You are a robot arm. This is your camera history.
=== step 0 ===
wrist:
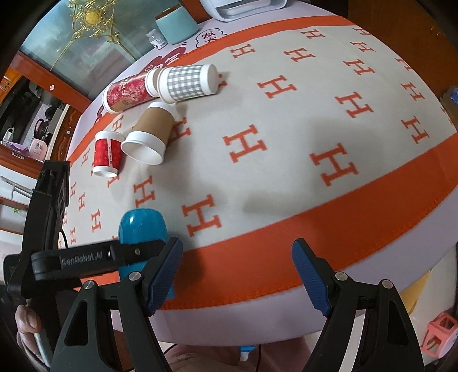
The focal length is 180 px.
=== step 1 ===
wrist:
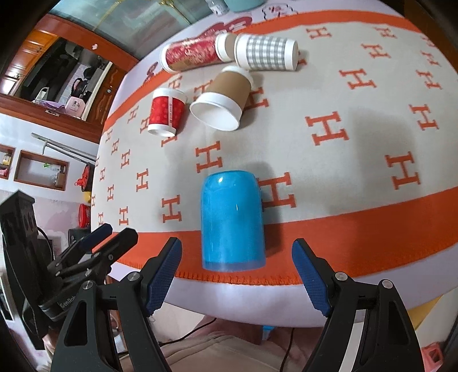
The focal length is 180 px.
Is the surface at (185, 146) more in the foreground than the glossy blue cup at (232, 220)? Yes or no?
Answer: no
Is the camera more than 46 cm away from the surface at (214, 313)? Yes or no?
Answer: no
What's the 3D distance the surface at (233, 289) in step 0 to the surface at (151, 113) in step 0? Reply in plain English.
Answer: distance from the surface at (233, 289) in step 0 to the surface at (151, 113) in step 0 is roughly 27 cm
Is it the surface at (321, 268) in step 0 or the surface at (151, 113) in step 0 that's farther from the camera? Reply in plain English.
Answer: Ranking the surface at (321, 268) in step 0 and the surface at (151, 113) in step 0 by depth, the farther comes out as the surface at (151, 113) in step 0.
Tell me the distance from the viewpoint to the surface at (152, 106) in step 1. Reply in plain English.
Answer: In camera coordinates, the surface at (152, 106) in step 1 has a depth of 27 cm.
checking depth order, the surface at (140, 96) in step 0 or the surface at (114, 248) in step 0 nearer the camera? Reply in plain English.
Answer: Of the surface at (140, 96) in step 0 and the surface at (114, 248) in step 0, the one in front from the camera's view is the surface at (114, 248) in step 0.
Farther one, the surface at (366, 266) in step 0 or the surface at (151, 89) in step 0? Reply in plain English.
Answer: Depth comparison of the surface at (366, 266) in step 0 and the surface at (151, 89) in step 0: the farther is the surface at (151, 89) in step 0.
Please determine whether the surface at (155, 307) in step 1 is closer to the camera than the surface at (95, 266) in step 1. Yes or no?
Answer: yes
